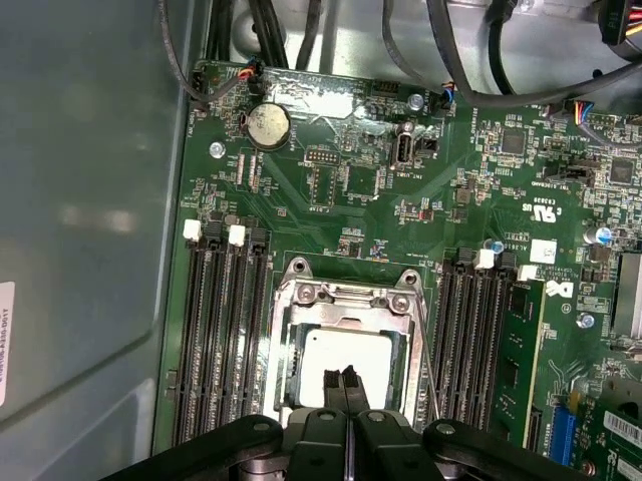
Q: How distant is the green board located at (351, 180) from point (265, 442), in centimetres? Just the number.
A: 13.0
Q: What depth would a depth sensor at the camera report for the cpu cover located at (346, 295), in centimetres? Just the number.
A: 19.1
Q: What's the distance from my viewpoint to point (247, 19), in centimetres? Just the number.
A: 20.8
Q: How far is point (212, 206) from where the picture was taken, in centimetres? Just the number.
A: 19.5
Q: How much is the distance from point (212, 206) to the cpu cover located at (346, 295), in centimetres? Just the number.
A: 7.8
Q: State how much farther from the camera the green board located at (351, 180) is than point (77, 201). Use centimetres. Just the number.
A: 8.1
Q: From the camera, how far is point (51, 23), in centimetres? Just the number.
A: 9.5
Q: Which is closer to where the photo was taken from, point (479, 63) or point (265, 442)?
A: point (265, 442)
